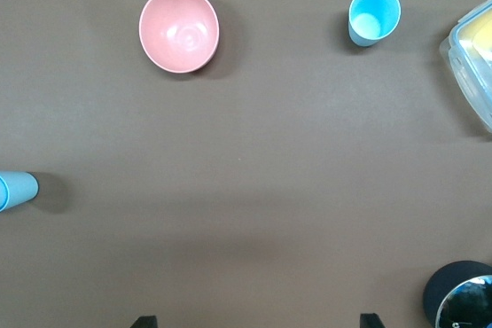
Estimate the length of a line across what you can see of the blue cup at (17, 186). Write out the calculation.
True span ~ 5.9 cm
Edge pixels: (17, 172), (17, 204)
Span in the image = 204 - 172 = 32 px
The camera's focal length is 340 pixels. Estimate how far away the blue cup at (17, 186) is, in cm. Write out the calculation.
Distance = focal length * true span / span in the image = 340 * 5.9 / 32 = 62.7 cm
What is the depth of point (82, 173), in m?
0.67
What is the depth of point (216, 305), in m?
0.69
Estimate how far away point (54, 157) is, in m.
0.66
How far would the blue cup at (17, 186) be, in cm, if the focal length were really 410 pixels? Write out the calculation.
Distance = focal length * true span / span in the image = 410 * 5.9 / 32 = 75.6 cm
